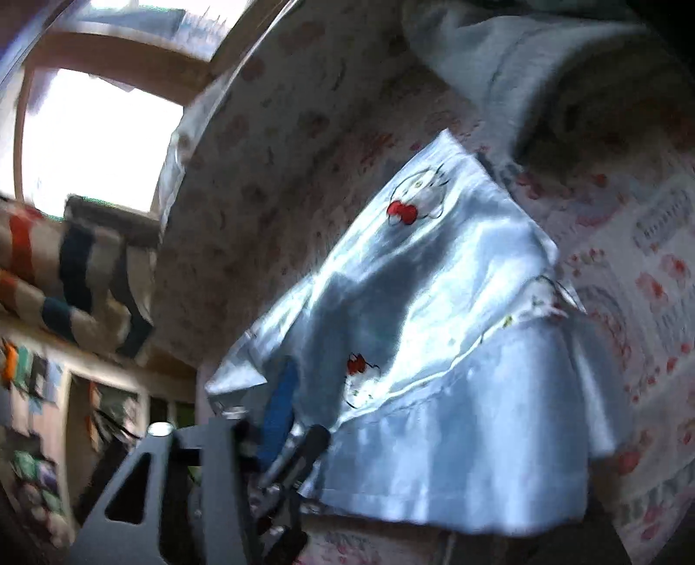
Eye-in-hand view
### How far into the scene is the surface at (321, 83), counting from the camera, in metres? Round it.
0.21

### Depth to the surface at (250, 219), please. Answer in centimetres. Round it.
35

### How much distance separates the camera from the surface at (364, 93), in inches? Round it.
9

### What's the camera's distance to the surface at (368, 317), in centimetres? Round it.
13

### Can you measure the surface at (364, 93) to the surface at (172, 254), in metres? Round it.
0.36

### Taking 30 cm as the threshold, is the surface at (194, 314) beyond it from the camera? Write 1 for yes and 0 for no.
1

